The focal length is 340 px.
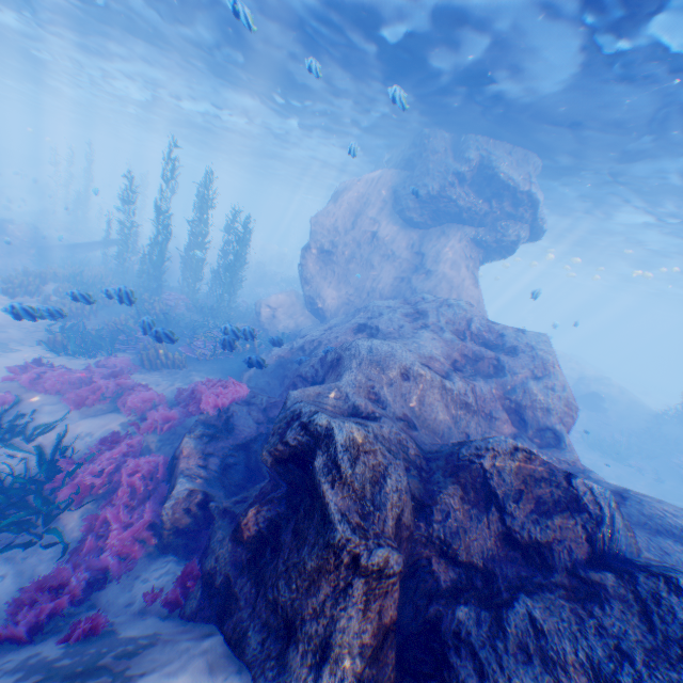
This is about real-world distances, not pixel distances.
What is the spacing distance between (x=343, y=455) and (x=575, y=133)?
15.7 m

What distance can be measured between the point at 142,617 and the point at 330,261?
15208 millimetres

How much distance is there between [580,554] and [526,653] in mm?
1300

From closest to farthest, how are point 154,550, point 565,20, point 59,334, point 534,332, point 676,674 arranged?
1. point 676,674
2. point 154,550
3. point 565,20
4. point 534,332
5. point 59,334

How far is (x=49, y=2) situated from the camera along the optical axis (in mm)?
15227

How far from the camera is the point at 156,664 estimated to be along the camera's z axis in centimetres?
329

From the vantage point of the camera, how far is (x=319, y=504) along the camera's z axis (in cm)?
396

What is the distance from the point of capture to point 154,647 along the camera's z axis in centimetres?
369

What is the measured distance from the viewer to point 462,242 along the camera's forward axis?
54.0 feet

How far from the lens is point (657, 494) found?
17062 millimetres

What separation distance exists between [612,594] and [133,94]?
118ft

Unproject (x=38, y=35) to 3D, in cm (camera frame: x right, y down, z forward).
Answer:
(-1737, -1756, 1961)

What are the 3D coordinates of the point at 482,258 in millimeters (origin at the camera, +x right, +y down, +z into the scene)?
(7388, -4322, 17844)

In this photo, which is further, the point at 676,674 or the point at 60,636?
the point at 60,636

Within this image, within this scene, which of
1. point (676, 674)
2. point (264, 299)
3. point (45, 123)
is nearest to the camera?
point (676, 674)

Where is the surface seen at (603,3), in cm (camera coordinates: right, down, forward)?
(580, -747, 755)

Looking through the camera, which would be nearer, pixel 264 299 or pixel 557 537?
pixel 557 537

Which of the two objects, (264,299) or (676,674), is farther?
(264,299)

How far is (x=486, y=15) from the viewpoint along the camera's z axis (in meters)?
8.81

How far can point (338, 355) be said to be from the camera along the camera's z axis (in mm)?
8609

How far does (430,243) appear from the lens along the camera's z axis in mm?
16609

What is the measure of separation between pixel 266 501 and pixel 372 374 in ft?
11.5

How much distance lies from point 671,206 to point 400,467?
853 inches
